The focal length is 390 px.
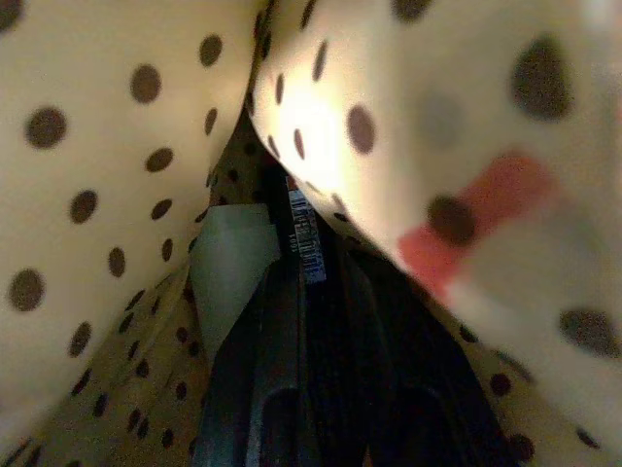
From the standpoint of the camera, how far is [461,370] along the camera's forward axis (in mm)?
64

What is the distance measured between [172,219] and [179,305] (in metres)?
0.031

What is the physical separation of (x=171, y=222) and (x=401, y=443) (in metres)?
0.057

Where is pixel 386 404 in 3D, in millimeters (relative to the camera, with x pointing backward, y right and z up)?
(-63, 13, -28)

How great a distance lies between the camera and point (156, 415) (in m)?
0.092

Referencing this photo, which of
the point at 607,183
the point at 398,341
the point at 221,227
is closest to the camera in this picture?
the point at 607,183

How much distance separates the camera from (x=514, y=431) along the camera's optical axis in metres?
0.066

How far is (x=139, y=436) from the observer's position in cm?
8.9

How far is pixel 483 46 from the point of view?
0.061 meters

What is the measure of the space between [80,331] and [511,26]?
0.277 feet

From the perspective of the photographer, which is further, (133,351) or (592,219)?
(133,351)

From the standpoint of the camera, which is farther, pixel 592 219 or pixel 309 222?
pixel 309 222

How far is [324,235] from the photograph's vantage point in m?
0.102

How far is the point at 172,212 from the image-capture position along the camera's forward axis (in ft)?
0.235

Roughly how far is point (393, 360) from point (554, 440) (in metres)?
0.030

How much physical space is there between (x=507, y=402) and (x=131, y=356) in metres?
0.074

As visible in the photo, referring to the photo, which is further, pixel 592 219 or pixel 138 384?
pixel 138 384

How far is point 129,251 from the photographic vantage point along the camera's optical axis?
0.216 feet

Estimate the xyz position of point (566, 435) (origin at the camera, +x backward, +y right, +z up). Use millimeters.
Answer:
(-60, 41, -32)

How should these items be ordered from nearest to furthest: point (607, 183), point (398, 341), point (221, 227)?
1. point (607, 183)
2. point (398, 341)
3. point (221, 227)

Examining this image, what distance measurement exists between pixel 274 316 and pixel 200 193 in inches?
1.19

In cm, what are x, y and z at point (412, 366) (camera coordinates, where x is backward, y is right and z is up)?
(-6.2, 1.7, -2.2)

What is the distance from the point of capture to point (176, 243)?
0.082 m
